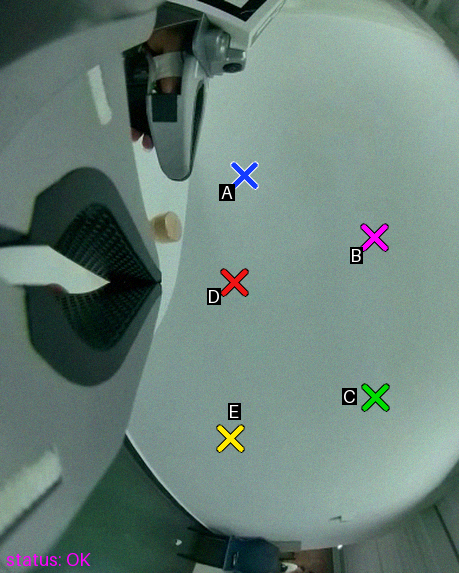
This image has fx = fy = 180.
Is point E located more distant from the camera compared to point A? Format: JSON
{"value": true}
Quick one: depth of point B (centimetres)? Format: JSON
{"value_cm": 36.5}
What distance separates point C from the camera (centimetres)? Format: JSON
{"value_cm": 41.3}
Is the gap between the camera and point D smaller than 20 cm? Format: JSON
{"value": false}
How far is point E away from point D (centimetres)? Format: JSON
{"value_cm": 59.2}
